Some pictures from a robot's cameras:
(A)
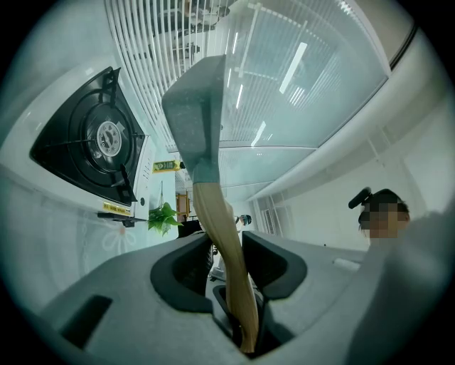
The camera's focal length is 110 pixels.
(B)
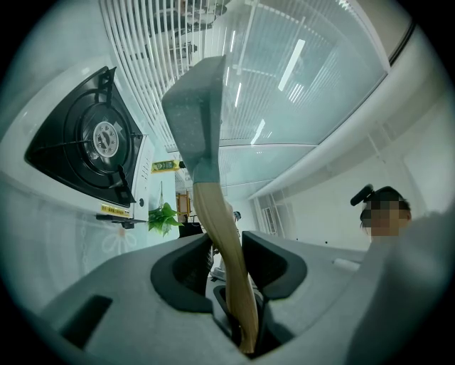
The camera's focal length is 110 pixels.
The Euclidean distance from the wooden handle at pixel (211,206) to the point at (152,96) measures 0.589 m.
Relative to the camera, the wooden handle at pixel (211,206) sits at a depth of 0.086 m.
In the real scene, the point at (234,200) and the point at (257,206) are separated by 0.877 m, point to point.
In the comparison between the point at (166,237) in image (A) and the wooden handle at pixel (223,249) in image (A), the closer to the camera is the wooden handle at pixel (223,249) in image (A).
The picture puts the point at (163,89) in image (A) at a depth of 0.352 m.
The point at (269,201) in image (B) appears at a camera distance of 3.617 m.
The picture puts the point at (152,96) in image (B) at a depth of 0.355 m.
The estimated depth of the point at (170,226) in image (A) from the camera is 0.424 m.
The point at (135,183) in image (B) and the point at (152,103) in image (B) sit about 0.433 m from each other.
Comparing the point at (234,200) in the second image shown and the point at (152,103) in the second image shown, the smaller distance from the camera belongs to the point at (152,103) in the second image shown.
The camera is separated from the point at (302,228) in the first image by 2.438 m.
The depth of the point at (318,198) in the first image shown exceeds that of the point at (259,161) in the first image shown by 0.815 m.
